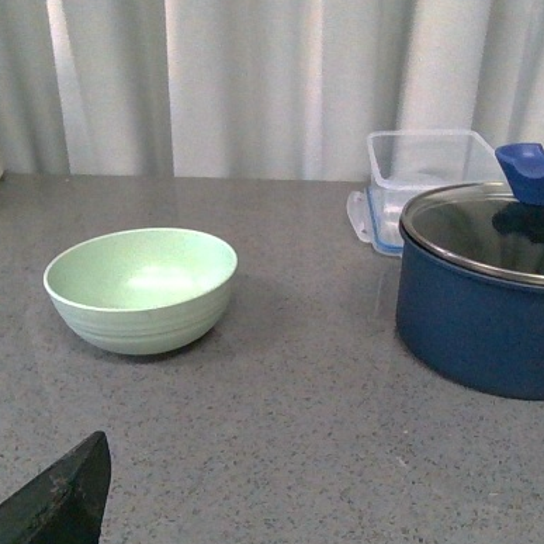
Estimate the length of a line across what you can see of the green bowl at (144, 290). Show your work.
True size ~ 12.1 cm
Opposite edges: (47, 290), (231, 290)
Size in pixels = 231 - 47 = 184 px
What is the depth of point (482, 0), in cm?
62.7
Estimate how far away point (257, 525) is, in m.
0.273
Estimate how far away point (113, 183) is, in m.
0.749
